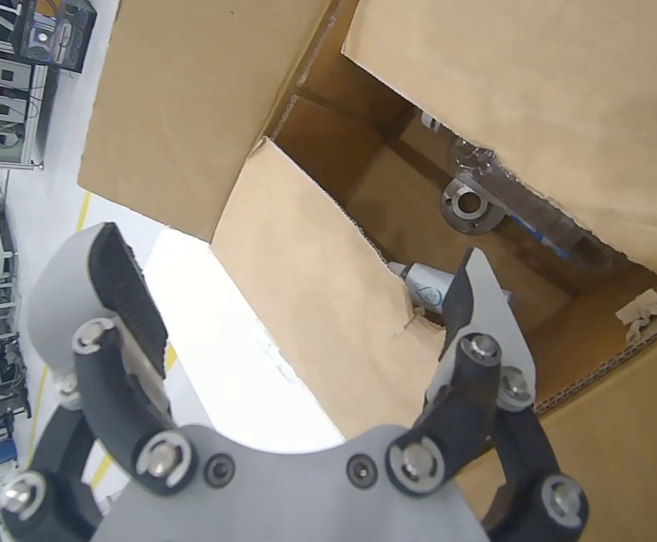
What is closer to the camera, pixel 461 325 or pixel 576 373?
pixel 461 325

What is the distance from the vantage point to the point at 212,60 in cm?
20.8

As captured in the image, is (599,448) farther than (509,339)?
Yes

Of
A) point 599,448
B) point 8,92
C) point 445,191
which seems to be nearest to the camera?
point 599,448

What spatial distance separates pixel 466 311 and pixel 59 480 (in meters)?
0.109

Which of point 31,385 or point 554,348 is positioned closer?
point 554,348

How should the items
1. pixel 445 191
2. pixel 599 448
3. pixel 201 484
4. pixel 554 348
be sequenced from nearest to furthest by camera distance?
pixel 201 484, pixel 599 448, pixel 554 348, pixel 445 191

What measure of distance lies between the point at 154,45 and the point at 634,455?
0.337 metres

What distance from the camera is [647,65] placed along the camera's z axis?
0.130m

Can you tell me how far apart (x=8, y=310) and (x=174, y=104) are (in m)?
5.581

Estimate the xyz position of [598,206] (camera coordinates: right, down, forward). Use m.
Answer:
(0.125, -0.030, 0.159)

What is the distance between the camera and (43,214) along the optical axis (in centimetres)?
285.8

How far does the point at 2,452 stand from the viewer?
4449mm

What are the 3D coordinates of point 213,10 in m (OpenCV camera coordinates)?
(-0.073, -0.168, 0.190)

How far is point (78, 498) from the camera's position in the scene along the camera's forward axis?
67 mm

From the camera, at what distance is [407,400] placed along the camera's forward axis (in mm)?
208

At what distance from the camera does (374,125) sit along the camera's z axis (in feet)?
1.055

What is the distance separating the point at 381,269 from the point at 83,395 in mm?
159

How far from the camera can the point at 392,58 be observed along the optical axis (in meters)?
0.202

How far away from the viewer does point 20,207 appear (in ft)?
10.972

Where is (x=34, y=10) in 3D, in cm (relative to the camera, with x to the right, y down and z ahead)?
(-186.4, -164.6, 167.6)

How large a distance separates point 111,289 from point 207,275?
0.496m

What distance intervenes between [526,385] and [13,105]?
11.881 ft
